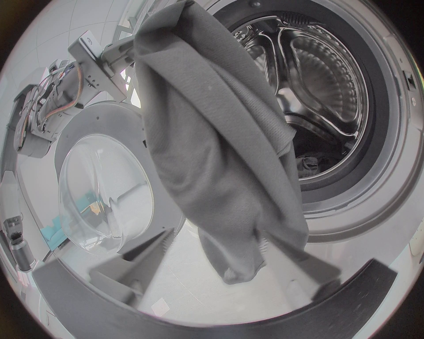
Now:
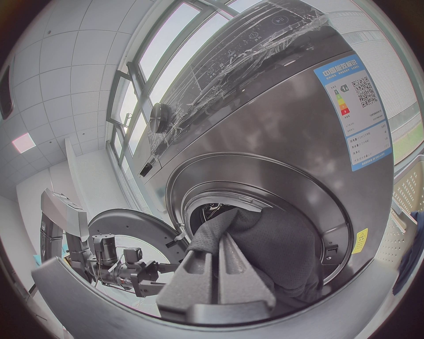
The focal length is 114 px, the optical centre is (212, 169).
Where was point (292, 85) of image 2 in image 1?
out of view
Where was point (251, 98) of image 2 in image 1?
out of view
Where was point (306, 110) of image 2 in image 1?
out of view
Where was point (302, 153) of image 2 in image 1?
out of view
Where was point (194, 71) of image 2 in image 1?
out of view
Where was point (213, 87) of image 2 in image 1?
out of view
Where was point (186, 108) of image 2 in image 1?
out of view
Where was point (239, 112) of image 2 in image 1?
out of view
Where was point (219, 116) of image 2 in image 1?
out of view
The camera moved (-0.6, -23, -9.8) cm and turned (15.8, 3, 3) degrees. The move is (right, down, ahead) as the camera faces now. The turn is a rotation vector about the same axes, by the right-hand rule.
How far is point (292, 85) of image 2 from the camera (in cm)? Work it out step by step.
In image 1: out of view, so can't triangulate
Estimated depth ≈ 7.9 cm
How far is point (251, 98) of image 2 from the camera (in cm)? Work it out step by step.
In image 1: out of view, so can't triangulate
Estimated depth ≈ 10.7 cm
